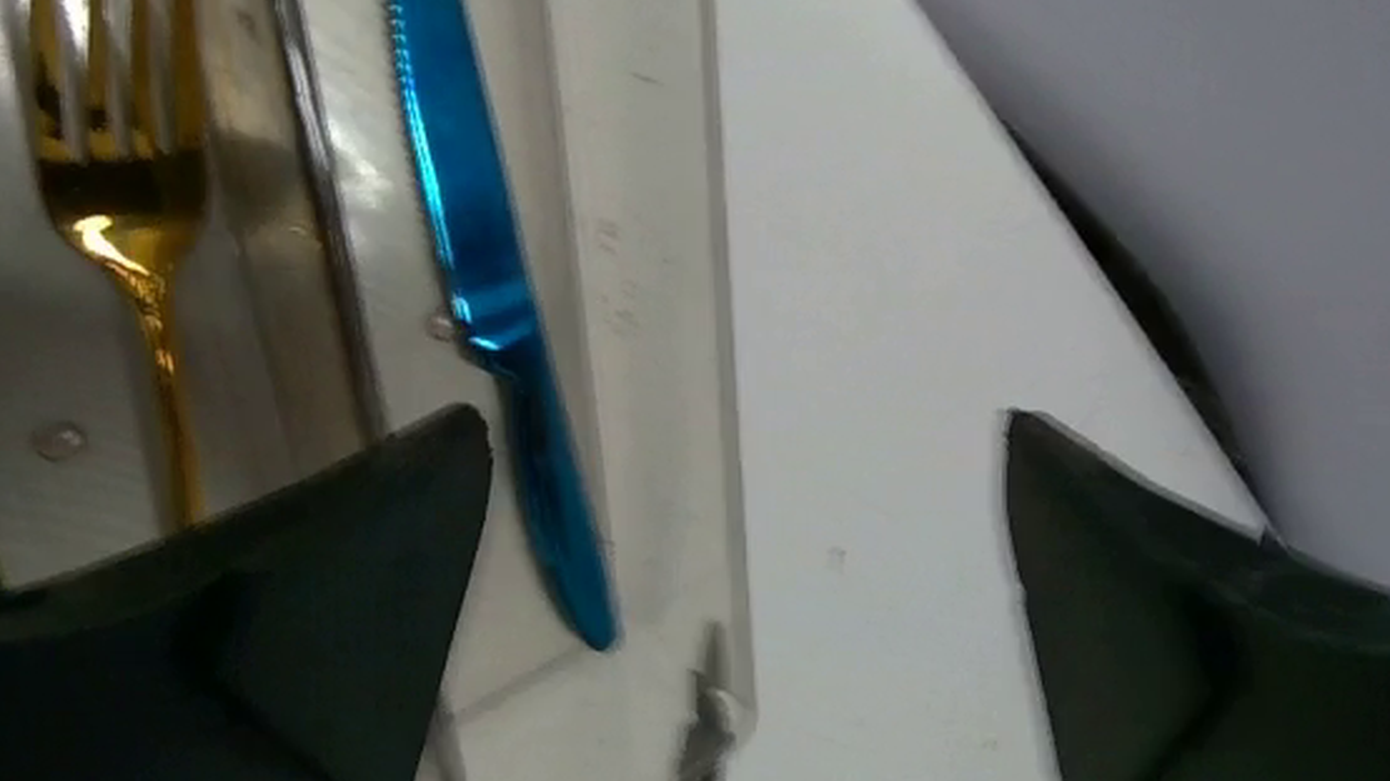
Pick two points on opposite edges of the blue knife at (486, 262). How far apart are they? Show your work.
Physical size ≈ 2.0 cm
Edges: (438, 274), (521, 254)
Size in pixels = sqrt((521 - 438)^2 + (274 - 254)^2) = 85 px
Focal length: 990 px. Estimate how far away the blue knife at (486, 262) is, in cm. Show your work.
Depth = focal length * physical size / size in pixels = 990 * 2.0 / 85 = 23.3 cm
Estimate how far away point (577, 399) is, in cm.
26.5
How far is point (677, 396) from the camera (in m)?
0.29
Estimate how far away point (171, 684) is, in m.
0.07
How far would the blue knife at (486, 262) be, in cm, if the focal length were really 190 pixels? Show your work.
Depth = focal length * physical size / size in pixels = 190 * 2.0 / 85 = 4.5 cm
